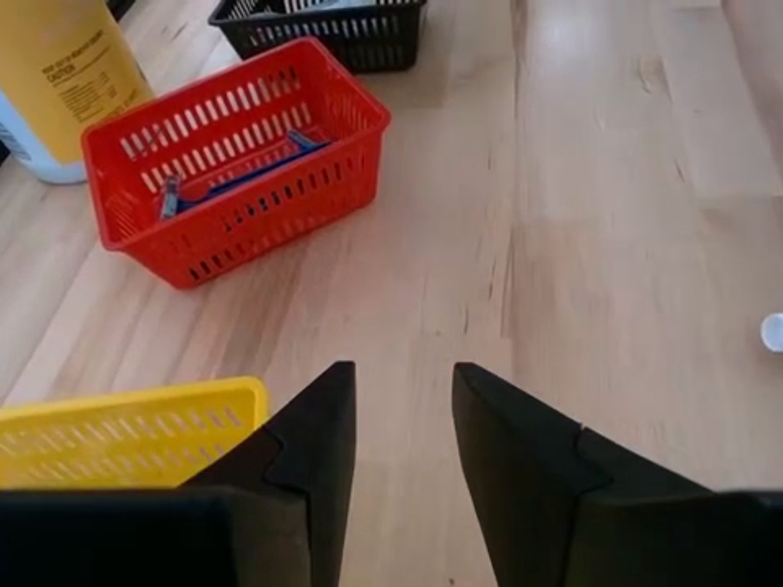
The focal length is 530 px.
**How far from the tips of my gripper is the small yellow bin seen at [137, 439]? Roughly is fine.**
14cm

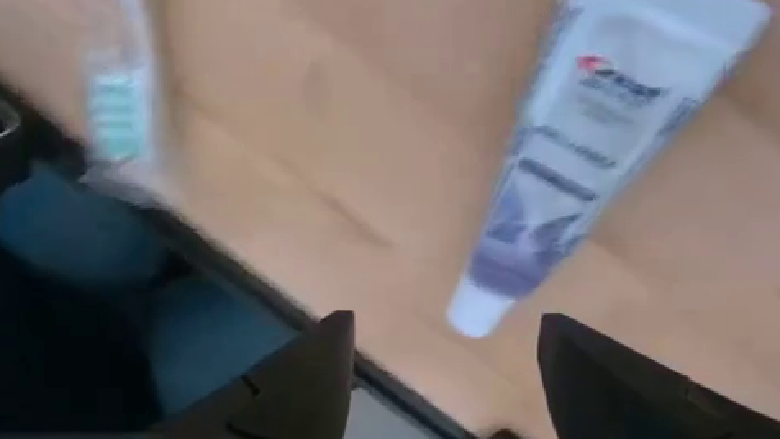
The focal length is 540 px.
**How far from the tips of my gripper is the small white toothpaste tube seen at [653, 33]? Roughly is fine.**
7cm

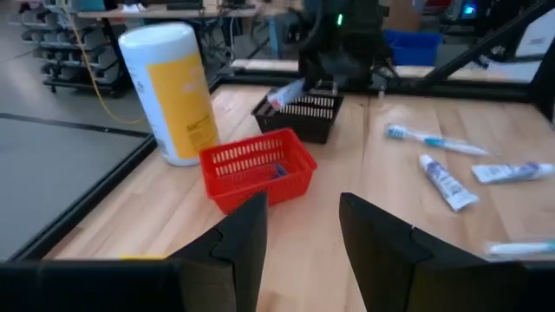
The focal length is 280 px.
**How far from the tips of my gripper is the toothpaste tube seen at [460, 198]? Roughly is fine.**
36cm

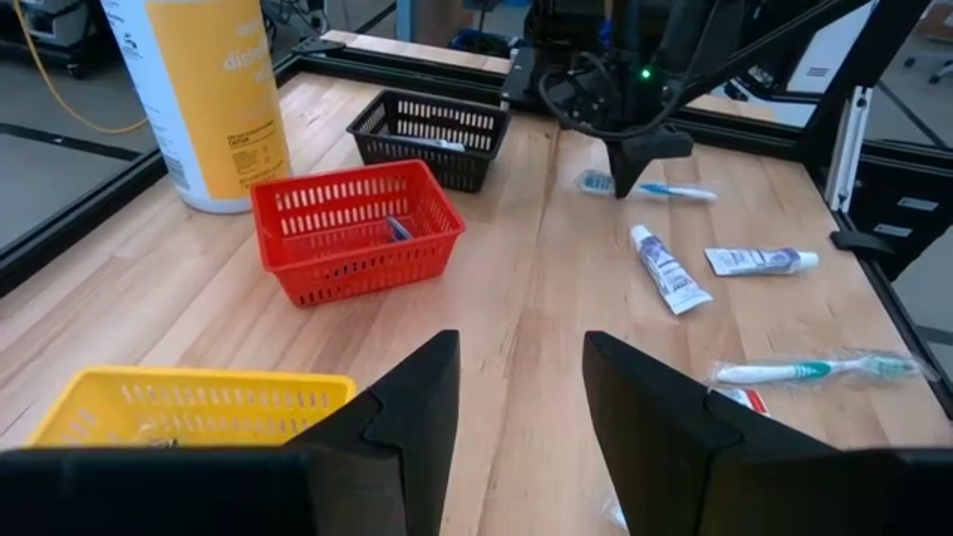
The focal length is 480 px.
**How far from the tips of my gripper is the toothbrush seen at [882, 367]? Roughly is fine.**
42cm

